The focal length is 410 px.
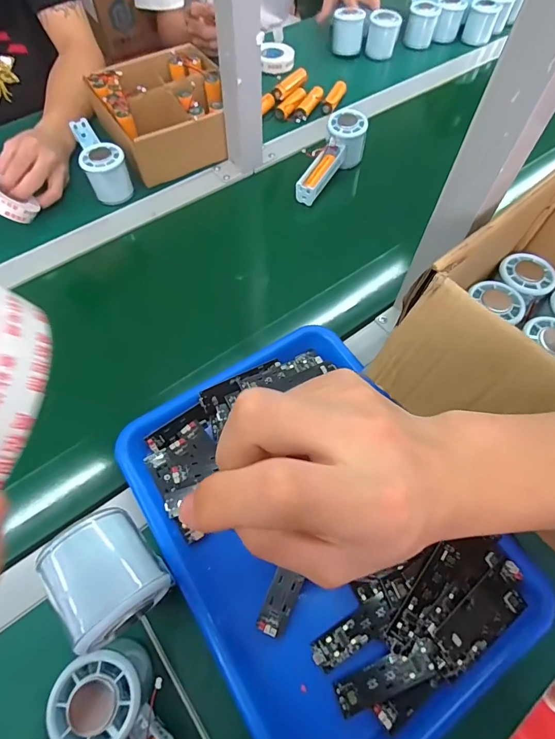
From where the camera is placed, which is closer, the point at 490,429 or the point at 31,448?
the point at 490,429

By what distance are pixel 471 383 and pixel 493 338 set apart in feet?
0.12

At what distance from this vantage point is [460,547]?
0.34 metres

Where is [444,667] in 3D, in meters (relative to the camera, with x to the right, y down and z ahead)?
(0.126, 0.225, 0.306)

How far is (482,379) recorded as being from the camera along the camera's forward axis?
0.29 meters

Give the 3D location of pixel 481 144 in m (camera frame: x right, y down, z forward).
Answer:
(0.151, -0.167, 0.300)

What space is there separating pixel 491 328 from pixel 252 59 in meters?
0.44

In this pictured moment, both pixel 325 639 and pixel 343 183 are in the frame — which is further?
pixel 343 183

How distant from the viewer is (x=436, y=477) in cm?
17.7

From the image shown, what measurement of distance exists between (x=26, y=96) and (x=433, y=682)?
1067mm

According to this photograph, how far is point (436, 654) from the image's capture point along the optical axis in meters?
0.31

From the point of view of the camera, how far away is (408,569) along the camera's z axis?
0.33 meters

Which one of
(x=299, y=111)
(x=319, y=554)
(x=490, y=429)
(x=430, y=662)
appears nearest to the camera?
(x=319, y=554)

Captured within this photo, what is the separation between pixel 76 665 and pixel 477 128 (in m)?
0.47

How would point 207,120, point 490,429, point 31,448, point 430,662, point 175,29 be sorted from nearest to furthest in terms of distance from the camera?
1. point 490,429
2. point 430,662
3. point 207,120
4. point 175,29
5. point 31,448

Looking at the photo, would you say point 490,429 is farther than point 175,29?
No

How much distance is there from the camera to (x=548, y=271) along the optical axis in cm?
43.4

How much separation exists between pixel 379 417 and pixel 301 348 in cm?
29.2

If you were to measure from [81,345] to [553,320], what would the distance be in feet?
4.08

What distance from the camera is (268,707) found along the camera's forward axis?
0.976 feet

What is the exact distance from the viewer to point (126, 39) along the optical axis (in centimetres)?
118.2

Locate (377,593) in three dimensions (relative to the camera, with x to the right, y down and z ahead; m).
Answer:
(0.083, 0.187, 0.338)

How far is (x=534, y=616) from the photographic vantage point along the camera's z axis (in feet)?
1.06
